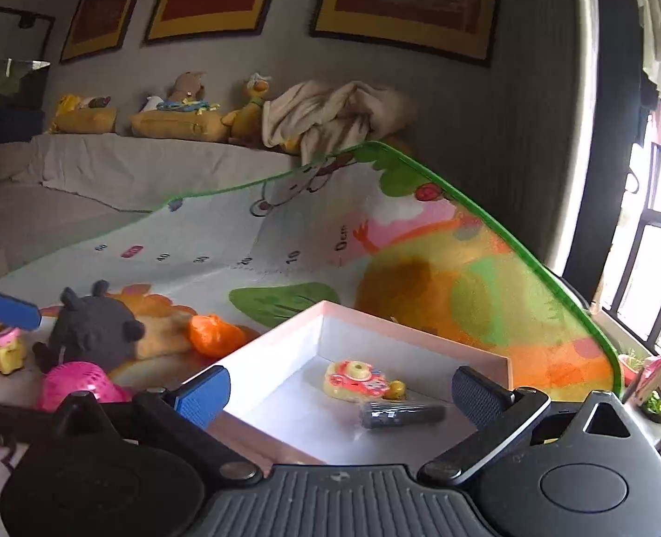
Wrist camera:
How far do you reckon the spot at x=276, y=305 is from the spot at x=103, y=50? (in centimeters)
The distance is about 198.6 cm.
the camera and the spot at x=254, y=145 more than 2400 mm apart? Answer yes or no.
No
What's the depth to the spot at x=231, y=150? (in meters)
It's about 1.087 m away.
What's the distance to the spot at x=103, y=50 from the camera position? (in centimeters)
Around 135.7 cm.
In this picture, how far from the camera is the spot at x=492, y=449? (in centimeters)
5.8 cm, roughly.
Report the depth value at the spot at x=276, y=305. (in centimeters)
About 47.2 cm.
